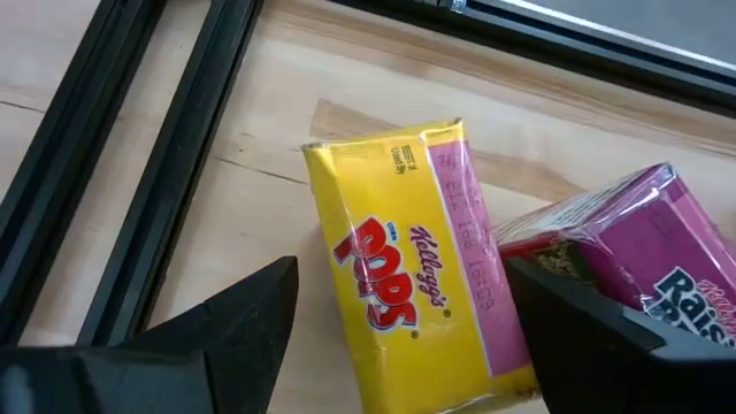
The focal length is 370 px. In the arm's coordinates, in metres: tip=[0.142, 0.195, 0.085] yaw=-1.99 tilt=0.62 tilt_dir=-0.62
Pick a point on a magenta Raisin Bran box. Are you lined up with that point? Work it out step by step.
Magenta Raisin Bran box: pixel (627, 237)
Where the gripper would land if lowered straight down: (404, 275)
Gap right in the picture ~ 0.055 m
Gap up in the picture ~ 0.008 m
Picture right, in the arm's axes = (cos(yaw), sin(yaw)) = (cos(-1.99), sin(-1.99)) = (-0.407, -0.913)
Picture up, in the arm's axes = (-sin(yaw), cos(yaw)) = (0.913, -0.407)
Move = gap right * picture right + gap up * picture up = 0.055 * (-0.407, -0.913) + 0.008 * (0.913, -0.407) = (-0.015, -0.053) m
New position = tip + move = (0.142, 0.195) + (-0.015, -0.053) = (0.127, 0.142) m
Length of the move = sqrt((-0.015)**2 + (-0.053)**2) = 0.055 m
Lined up (within 0.02 m)? 0.055 >= 0.02, so no
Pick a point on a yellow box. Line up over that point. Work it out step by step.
Yellow box: pixel (438, 349)
Where the gripper would land if lowered straight down: (404, 275)
Gap right in the picture ~ 0.003 m
Gap up in the picture ~ -0.018 m
Picture right, in the arm's axes = (cos(yaw), sin(yaw)) = (cos(-1.99), sin(-1.99)) = (-0.407, -0.913)
Picture up, in the arm's axes = (-sin(yaw), cos(yaw)) = (0.913, -0.407)
Move = gap right * picture right + gap up * picture up = 0.003 * (-0.407, -0.913) + (-0.018) * (0.913, -0.407) = (-0.018, 0.005) m
New position = tip + move = (0.142, 0.195) + (-0.018, 0.005) = (0.124, 0.200) m
Length of the move = sqrt((-0.018)**2 + 0.005**2) = 0.019 m
Lined up before moving (within 0.02 m)? 0.019 < 0.02, so yes
